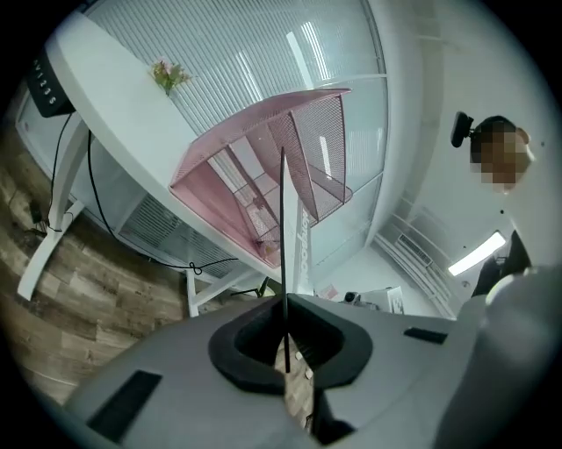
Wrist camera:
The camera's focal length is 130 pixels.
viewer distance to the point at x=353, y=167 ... 109.0 cm
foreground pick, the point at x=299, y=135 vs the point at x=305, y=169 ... the point at x=299, y=135
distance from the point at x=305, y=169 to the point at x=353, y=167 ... 119.7 cm
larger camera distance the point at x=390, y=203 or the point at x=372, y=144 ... the point at x=390, y=203
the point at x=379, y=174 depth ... 136.8 cm
